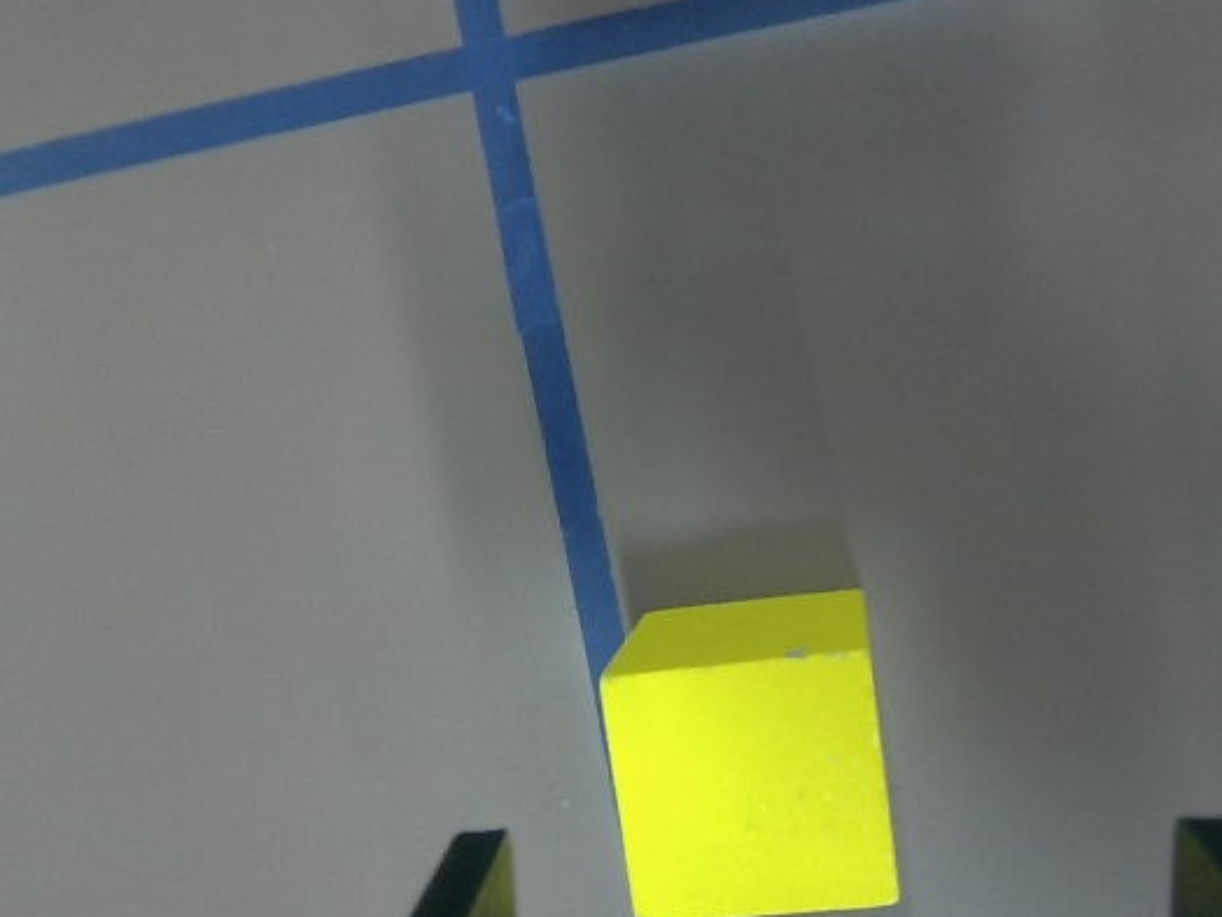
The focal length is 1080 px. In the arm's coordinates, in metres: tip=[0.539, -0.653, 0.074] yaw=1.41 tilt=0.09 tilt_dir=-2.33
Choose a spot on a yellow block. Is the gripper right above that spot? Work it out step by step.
Yellow block: pixel (742, 731)
Going straight down, the gripper lands at: (838, 761)
Offset right in the image ≈ -0.018 m
Offset up in the image ≈ 0.006 m
Image right, in the arm's axes = (cos(yaw), sin(yaw)) = (cos(1.41), sin(1.41)) = (0.160, 0.987)
Image up, in the arm's axes = (-sin(yaw), cos(yaw)) = (-0.987, 0.160)
Move = offset right · image right + offset up · image up = -0.018 · (0.160, 0.987) + 0.006 · (-0.987, 0.160) = (-0.009, -0.017) m
Target = tip + move = (0.539, -0.653) + (-0.009, -0.017) = (0.530, -0.670) m
Distance to move = √((-0.009)² + (-0.017)²) = 0.019 m
Lined up (within 0.02 m)? 0.019 < 0.02, so yes
